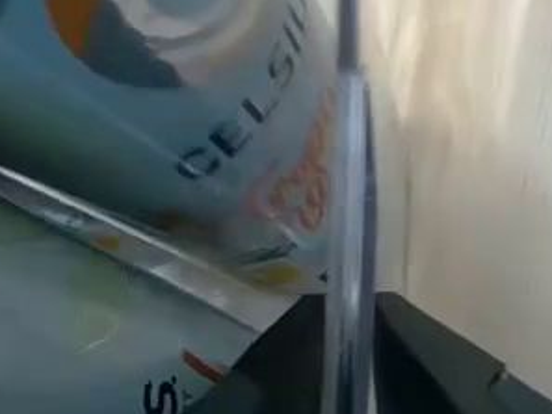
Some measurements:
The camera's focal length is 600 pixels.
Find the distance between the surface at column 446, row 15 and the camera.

17.6 centimetres

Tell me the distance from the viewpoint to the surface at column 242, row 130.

9.4 centimetres

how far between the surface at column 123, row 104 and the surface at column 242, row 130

2.2 centimetres

